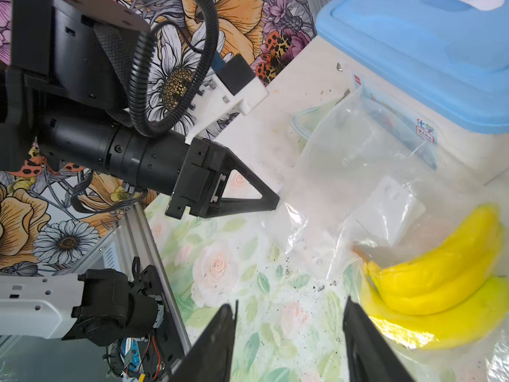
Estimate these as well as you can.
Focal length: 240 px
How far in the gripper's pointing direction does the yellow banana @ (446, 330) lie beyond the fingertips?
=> 94 mm forward.
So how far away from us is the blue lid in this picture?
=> 234 mm or so.
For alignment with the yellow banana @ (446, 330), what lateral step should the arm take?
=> Estimate: 159 mm right.
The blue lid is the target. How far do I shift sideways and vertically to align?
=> Shift 180 mm right and 79 mm up.
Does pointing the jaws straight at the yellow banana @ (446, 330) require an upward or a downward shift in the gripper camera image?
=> Looks like down.
